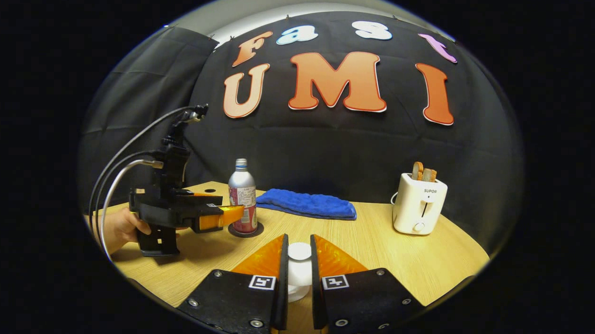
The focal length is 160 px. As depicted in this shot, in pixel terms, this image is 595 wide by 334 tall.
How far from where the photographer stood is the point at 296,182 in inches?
24.43

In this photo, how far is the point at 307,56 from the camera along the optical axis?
1.558 ft

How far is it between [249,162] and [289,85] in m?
0.432

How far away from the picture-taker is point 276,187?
659 millimetres

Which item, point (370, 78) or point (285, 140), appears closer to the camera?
point (370, 78)

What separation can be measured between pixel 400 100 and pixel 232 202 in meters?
0.613

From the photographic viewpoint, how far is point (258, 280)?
0.205 ft

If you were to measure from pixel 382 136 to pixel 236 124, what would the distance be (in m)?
0.642

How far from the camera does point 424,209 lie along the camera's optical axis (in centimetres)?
25.2

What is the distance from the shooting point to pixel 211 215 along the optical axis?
19.1 centimetres

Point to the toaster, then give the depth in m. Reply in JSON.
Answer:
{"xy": [419, 209], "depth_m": 0.260}

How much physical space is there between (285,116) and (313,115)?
0.116 metres

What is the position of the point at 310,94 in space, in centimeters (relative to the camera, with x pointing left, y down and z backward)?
(-4.9, -31.3, -51.5)

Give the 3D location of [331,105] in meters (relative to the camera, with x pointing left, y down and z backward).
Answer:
(-0.122, -0.252, -0.495)

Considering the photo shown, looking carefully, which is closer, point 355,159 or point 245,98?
point 355,159

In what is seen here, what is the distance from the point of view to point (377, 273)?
61 millimetres

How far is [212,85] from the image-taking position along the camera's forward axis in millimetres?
709

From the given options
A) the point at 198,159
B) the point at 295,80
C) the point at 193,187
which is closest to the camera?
the point at 295,80
